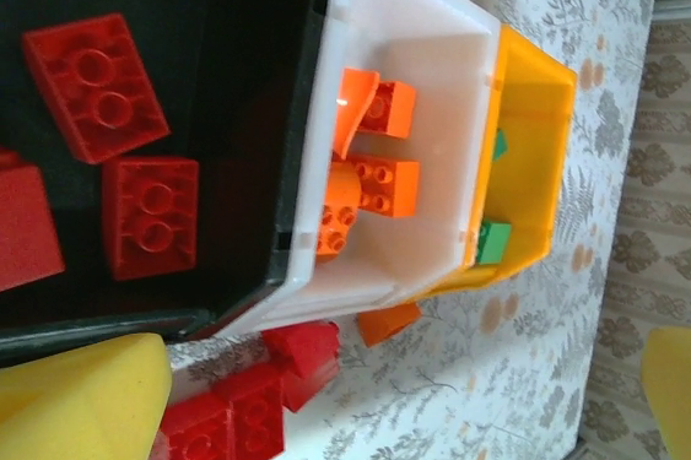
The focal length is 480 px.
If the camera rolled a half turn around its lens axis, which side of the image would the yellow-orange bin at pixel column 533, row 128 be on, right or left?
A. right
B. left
B. left
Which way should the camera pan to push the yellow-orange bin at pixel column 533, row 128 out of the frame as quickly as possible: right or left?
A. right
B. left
B. left
